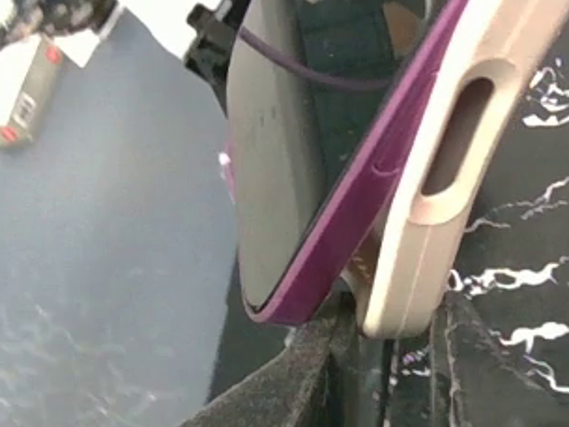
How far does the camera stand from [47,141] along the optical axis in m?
0.802

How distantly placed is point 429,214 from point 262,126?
0.125 ft

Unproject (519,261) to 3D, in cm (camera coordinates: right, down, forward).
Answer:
(12.6, 2.6, 42.3)

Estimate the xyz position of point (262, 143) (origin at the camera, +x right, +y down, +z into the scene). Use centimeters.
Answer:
(-0.3, -1.1, 12.9)

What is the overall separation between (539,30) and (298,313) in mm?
52

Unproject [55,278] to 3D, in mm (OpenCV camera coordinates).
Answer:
(-173, 50, 675)

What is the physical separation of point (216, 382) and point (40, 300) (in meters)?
0.219

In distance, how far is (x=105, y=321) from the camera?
0.607 m

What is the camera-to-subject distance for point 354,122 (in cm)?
10.0

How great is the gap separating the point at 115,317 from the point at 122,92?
248 mm

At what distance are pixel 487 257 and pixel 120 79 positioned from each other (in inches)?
17.96

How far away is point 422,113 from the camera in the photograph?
9.2 centimetres

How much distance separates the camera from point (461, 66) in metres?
0.086

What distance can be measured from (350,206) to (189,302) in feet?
1.545

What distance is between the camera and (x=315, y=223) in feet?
0.343

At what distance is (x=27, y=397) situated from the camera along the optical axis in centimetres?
61.5

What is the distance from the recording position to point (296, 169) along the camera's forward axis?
0.373ft

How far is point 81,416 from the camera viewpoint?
1.862ft
